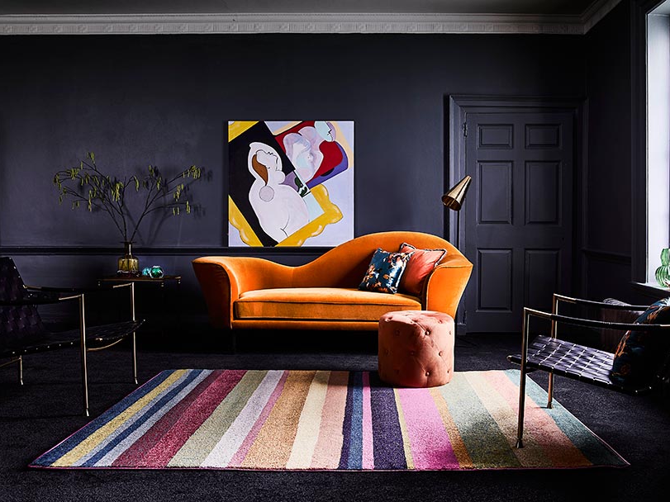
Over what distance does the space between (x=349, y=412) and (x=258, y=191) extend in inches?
116

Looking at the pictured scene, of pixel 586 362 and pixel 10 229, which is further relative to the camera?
pixel 10 229

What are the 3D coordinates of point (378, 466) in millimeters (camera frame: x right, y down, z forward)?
(179, 882, 2479)

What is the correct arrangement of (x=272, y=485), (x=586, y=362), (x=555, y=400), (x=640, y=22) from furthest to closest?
(x=640, y=22) > (x=555, y=400) > (x=586, y=362) > (x=272, y=485)

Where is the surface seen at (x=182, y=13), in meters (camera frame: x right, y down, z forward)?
(-1.40, -2.19, 5.61)

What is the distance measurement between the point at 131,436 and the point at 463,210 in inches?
147

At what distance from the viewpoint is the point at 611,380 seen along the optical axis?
2.46 meters

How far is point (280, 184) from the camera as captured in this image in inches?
221

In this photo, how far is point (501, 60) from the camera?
5608mm

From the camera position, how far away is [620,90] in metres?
4.78

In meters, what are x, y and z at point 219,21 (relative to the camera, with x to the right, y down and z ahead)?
(-1.07, -2.12, 5.64)

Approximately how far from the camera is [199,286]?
578 centimetres

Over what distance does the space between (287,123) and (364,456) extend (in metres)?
3.73

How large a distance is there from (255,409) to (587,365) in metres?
1.66

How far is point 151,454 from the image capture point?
2.60 metres

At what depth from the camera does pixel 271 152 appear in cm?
564

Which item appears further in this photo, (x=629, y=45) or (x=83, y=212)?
(x=83, y=212)

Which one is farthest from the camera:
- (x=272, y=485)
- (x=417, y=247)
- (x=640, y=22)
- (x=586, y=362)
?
(x=417, y=247)

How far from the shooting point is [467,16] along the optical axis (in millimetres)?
5559

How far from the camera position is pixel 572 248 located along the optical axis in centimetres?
560

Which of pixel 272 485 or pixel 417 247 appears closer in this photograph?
pixel 272 485

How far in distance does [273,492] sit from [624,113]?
3.99 meters

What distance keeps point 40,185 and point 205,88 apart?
1.82 meters
